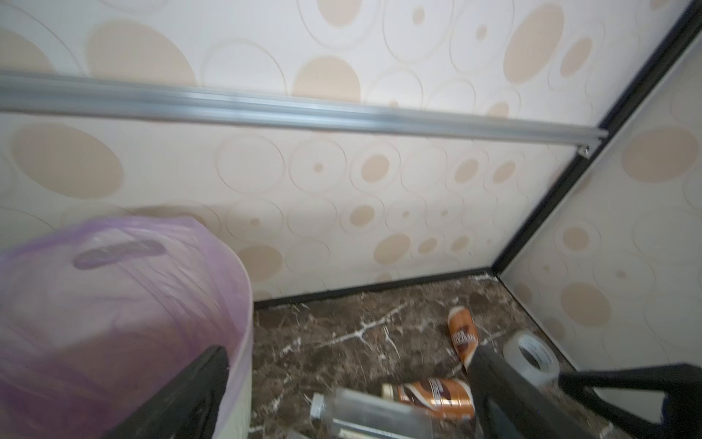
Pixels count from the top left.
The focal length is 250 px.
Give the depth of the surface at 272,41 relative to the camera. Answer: about 305mm
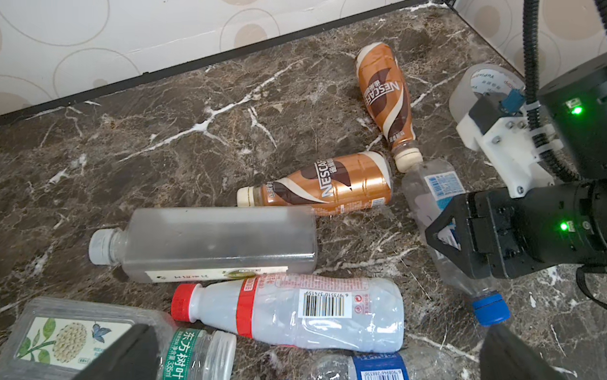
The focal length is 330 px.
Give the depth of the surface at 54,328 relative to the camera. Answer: about 263mm
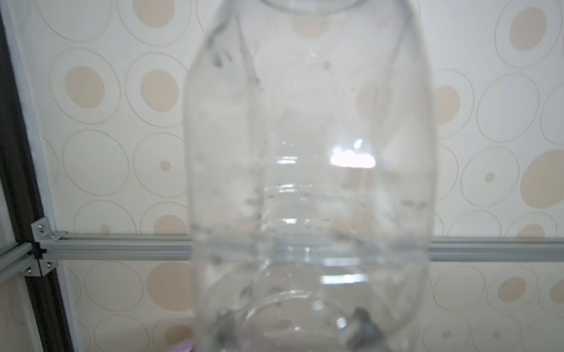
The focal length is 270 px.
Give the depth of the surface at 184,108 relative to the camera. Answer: about 431mm
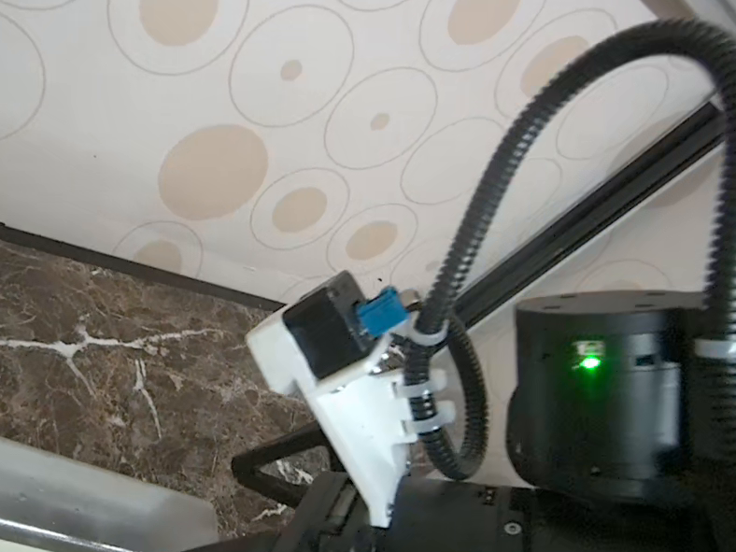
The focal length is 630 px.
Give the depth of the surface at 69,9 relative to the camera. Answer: about 413mm
